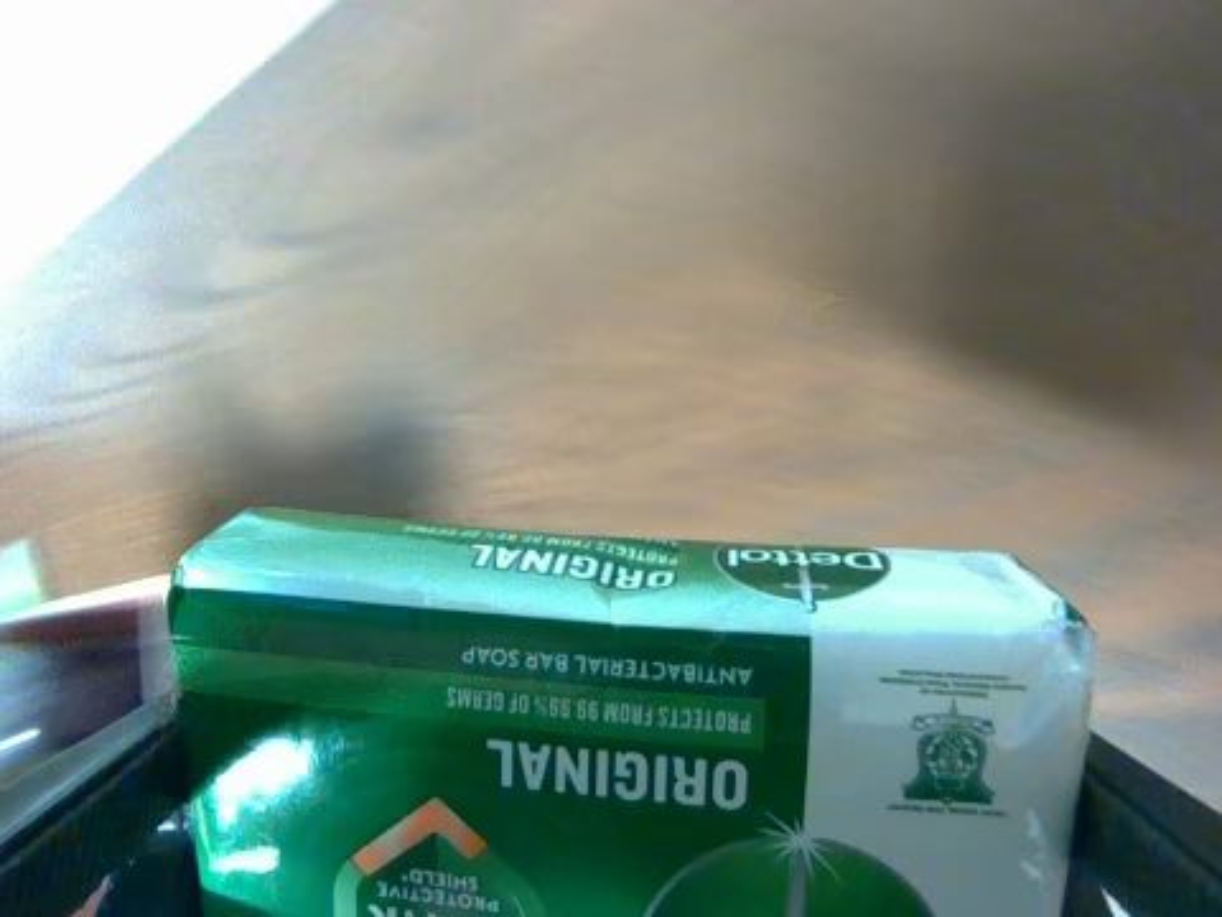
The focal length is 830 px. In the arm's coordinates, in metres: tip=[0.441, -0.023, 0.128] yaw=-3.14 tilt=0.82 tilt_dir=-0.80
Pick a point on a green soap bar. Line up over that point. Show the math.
Green soap bar: pixel (637, 714)
Going straight down, the gripper lands at: (601, 757)
Gap right in the image ≈ 0.017 m
Gap up in the image ≈ 0.010 m
Image right, in the arm's axes = (cos(yaw), sin(yaw)) = (cos(-3.14), sin(-3.14)) = (-1.000, -0.002)
Image up, in the arm's axes = (-sin(yaw), cos(yaw)) = (0.002, -1.000)
Move = gap right · image right + gap up · image up = 0.017 · (-1.000, -0.002) + 0.010 · (0.002, -1.000) = (-0.017, -0.010) m
Target = tip + move = (0.441, -0.023) + (-0.017, -0.010) = (0.424, -0.033) m
Length of the move = √((-0.017)² + (-0.010)²) = 0.01972 m
Already lined up (within 0.02 m)? 0.01972 < 0.02, so yes
